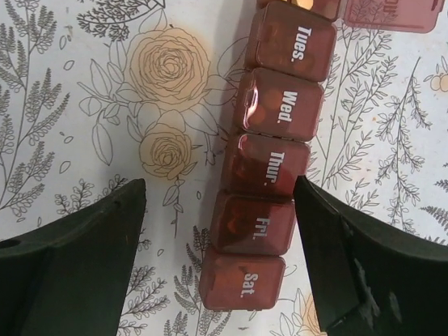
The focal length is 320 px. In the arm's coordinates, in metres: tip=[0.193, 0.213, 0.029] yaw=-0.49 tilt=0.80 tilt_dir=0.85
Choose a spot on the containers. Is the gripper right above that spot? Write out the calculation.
Containers: at (275, 164)
Where the gripper would land: (219, 186)
Error right in the picture ≈ 0.025 m
Error up in the picture ≈ 0.011 m
Picture right, in the arm's axes = (cos(yaw), sin(yaw)) = (cos(-0.49), sin(-0.49)) = (0.882, -0.471)
Picture up, in the arm's axes = (-sin(yaw), cos(yaw)) = (0.471, 0.882)
Move = error right × picture right + error up × picture up = 0.025 × (0.882, -0.471) + 0.011 × (0.471, 0.882) = (0.027, -0.002) m
Goal = tip + move = (0.193, 0.213) + (0.027, -0.002) = (0.220, 0.211) m
Length of the move = √(0.027² + (-0.002)²) = 0.027 m
Lined up (within 0.02 m)? 0.027 ≥ 0.02, so no
